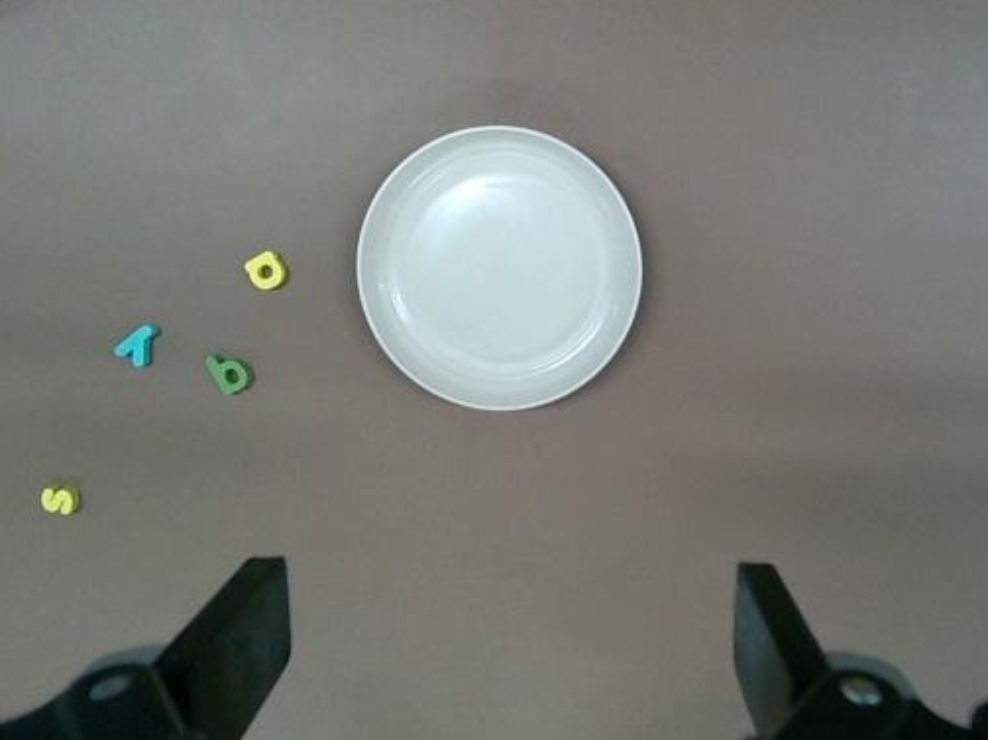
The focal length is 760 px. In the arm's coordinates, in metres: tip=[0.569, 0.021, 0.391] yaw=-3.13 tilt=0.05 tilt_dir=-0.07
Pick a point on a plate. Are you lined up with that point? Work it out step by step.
Plate: at (499, 256)
Spot straight below the gripper: (575, 326)
Error right in the image ~ -0.053 m
Error up in the image ~ 0.052 m
Image right, in the arm's axes = (cos(yaw), sin(yaw)) = (cos(-3.13), sin(-3.13)) = (-1.000, -0.012)
Image up, in the arm's axes = (-sin(yaw), cos(yaw)) = (0.012, -1.000)
Move = error right * image right + error up * image up = -0.053 * (-1.000, -0.012) + 0.052 * (0.012, -1.000) = (0.054, -0.051) m
New position = tip + move = (0.569, 0.021) + (0.054, -0.051) = (0.623, -0.030) m
Distance to move = sqrt(0.054**2 + (-0.051)**2) = 0.074 m
Lined up (within 0.02 m)? 0.074 >= 0.02, so no
